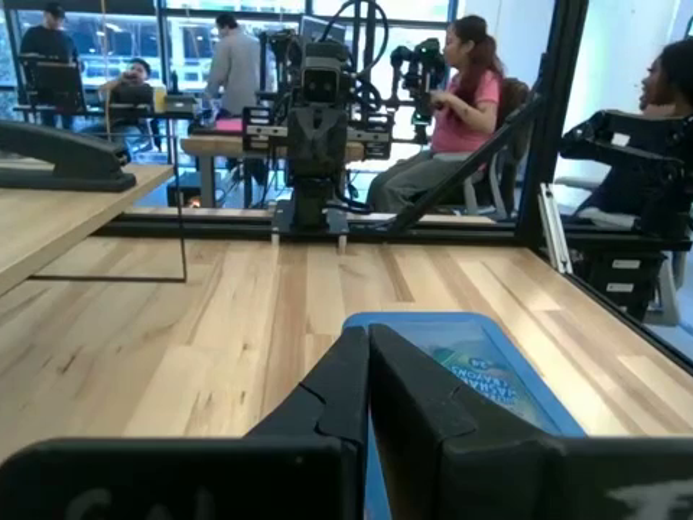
Q: What's the depth to pixel (325, 340)? No need to be exact. Tell me briefly.
A: The range from the camera to pixel (325, 340) is 0.5 m.
Q: depth of pixel (315, 298)
No need to be exact. Tell me briefly.
A: The camera is separated from pixel (315, 298) by 0.6 m.
Q: Guess how far pixel (61, 32) is from the lens. No need to be exact. Tell me briefly.
A: From the lens, pixel (61, 32) is about 3.4 m away.
Q: Can you tell how far pixel (39, 55) is from the camera? No need to be exact. Tell me briefly.
A: Seen from the camera, pixel (39, 55) lies at a depth of 3.5 m.
